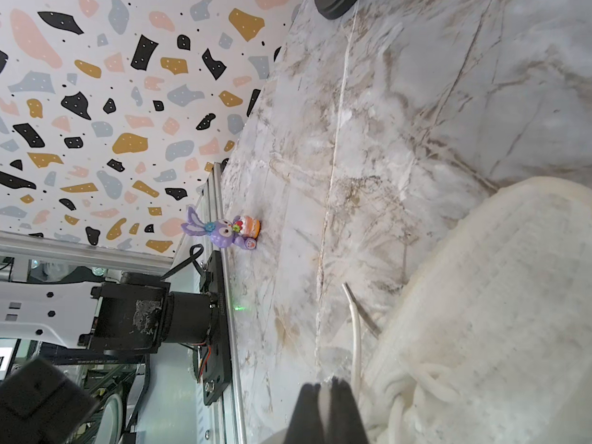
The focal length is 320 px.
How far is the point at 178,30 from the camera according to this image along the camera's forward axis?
1.710 feet

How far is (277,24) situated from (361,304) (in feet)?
1.562

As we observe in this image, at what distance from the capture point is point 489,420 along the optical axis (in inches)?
4.54

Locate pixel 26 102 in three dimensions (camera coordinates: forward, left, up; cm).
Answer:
(55.0, 42.1, 17.7)

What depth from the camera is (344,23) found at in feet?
1.143

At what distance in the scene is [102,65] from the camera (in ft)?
1.759

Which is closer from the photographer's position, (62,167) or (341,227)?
(341,227)

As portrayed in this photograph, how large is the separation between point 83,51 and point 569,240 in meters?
0.637

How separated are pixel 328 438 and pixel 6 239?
2.743 ft

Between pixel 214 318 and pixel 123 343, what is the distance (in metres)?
0.108

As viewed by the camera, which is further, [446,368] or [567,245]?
[446,368]

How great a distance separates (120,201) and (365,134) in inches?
23.42

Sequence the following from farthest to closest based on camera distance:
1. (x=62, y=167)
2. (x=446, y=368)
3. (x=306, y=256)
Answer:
(x=62, y=167)
(x=306, y=256)
(x=446, y=368)

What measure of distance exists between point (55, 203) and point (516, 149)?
774 millimetres

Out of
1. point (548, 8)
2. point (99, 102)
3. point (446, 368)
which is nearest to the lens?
point (446, 368)

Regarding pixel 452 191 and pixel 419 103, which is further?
pixel 419 103

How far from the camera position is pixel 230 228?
0.416 metres

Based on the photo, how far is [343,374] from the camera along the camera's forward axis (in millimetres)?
242

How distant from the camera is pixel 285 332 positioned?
320mm

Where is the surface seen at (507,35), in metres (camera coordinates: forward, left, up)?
(0.179, -0.127, 0.104)

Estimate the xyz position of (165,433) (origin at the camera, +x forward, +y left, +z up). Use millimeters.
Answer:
(575, 216, -332)

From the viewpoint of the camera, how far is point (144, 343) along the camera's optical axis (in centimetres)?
40.3

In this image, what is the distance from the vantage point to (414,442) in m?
0.132
